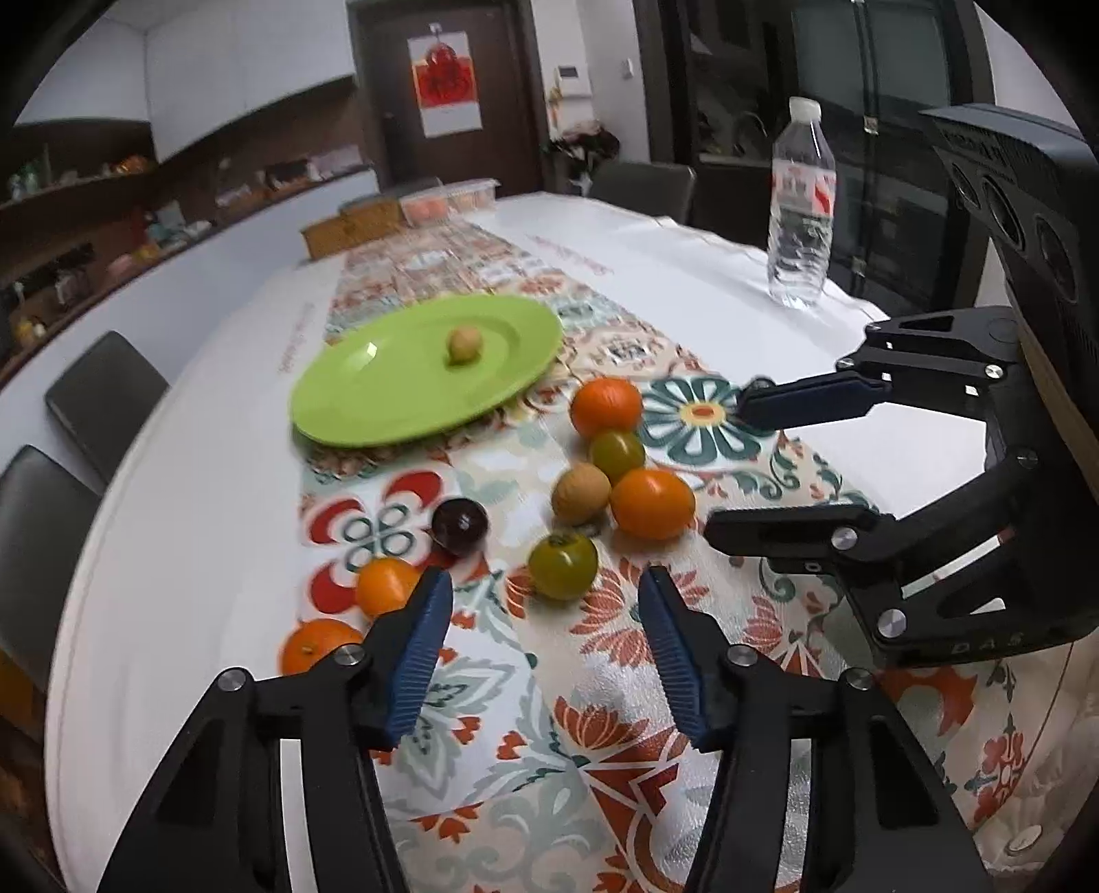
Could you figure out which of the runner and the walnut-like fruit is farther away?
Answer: The walnut-like fruit
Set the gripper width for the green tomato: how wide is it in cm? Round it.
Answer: 3 cm
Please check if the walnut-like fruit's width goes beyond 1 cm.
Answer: Yes
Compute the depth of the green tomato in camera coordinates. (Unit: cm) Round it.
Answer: 16 cm
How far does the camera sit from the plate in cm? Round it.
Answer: 31 cm
